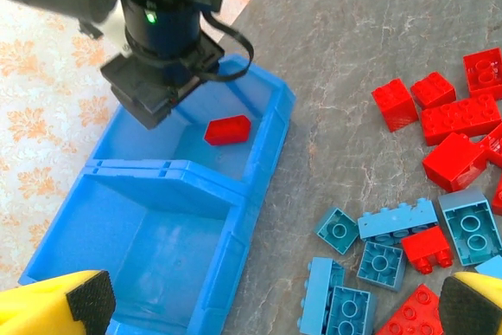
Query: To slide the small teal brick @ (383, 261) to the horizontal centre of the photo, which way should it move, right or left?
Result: left
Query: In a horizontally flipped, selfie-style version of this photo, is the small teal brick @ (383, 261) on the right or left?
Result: left
